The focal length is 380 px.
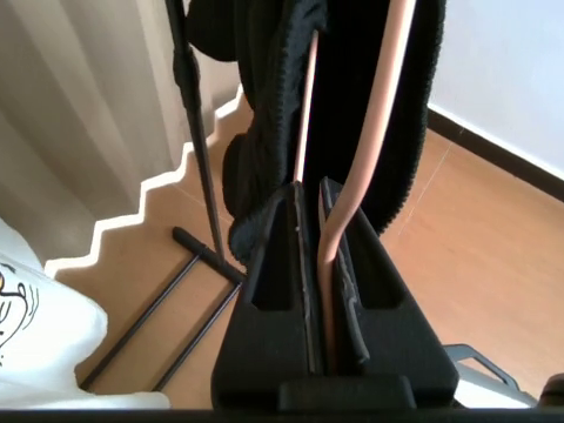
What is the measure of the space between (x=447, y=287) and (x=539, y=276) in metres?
0.34

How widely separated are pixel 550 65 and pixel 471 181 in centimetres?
45.4

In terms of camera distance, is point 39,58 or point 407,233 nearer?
point 39,58

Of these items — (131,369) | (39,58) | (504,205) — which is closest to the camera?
(39,58)

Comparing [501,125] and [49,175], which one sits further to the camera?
[501,125]

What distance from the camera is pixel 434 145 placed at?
5.012 feet

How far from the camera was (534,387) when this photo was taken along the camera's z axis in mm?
1107

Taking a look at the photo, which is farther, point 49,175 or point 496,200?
point 496,200

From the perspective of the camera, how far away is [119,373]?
3.440 ft

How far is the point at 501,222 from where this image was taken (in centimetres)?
138.0

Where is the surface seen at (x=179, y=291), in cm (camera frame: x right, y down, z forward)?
(-31.3, 24.6, 116.6)

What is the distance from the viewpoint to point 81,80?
0.81 m

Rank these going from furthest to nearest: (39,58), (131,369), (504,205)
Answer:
(504,205), (131,369), (39,58)

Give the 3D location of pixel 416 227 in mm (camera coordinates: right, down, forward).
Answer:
(480, 56, 1356)

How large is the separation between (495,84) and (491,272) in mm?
654

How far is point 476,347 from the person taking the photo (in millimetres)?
1158

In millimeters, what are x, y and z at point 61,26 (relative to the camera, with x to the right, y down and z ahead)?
(-411, -346, 707)

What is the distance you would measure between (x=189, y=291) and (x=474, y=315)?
0.90m

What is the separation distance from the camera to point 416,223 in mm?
1361

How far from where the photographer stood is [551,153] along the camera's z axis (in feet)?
4.49

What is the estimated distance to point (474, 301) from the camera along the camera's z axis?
1.23m

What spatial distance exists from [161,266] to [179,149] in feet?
1.24

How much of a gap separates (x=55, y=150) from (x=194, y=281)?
536 mm
